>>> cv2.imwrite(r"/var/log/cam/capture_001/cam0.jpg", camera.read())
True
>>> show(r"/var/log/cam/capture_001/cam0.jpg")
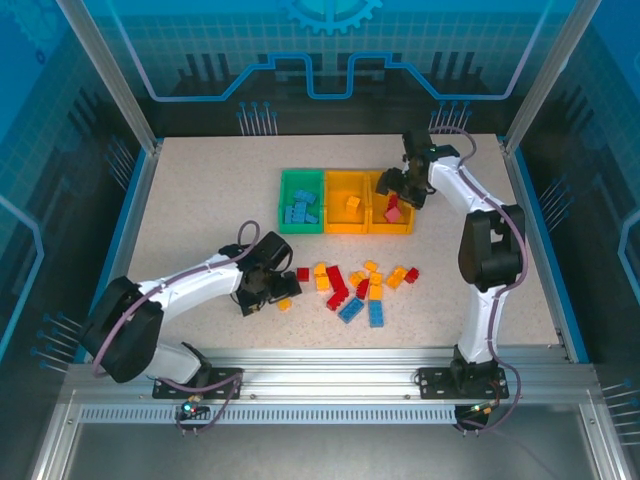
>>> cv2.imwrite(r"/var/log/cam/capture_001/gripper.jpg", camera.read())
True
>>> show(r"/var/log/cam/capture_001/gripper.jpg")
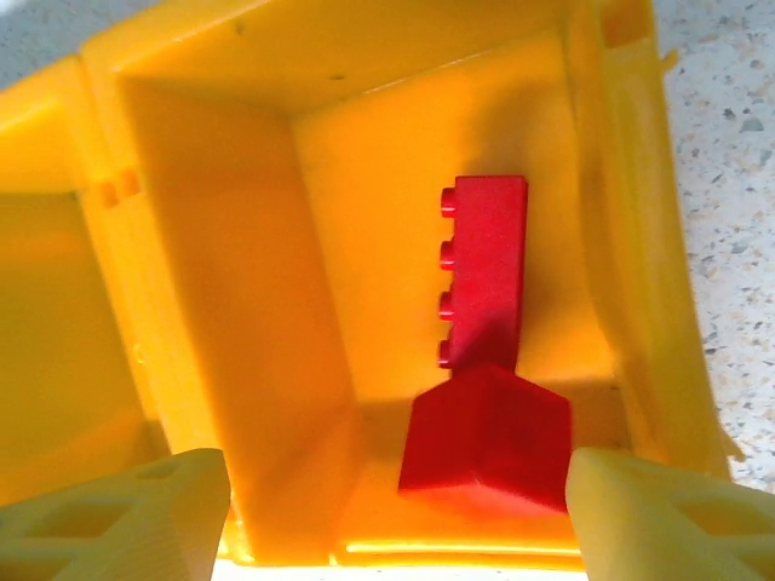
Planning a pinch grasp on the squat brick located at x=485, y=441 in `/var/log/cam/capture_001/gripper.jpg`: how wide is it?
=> 0.044m
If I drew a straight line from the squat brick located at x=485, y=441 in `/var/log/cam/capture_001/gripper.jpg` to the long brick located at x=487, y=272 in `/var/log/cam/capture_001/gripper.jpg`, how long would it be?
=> 0.048m
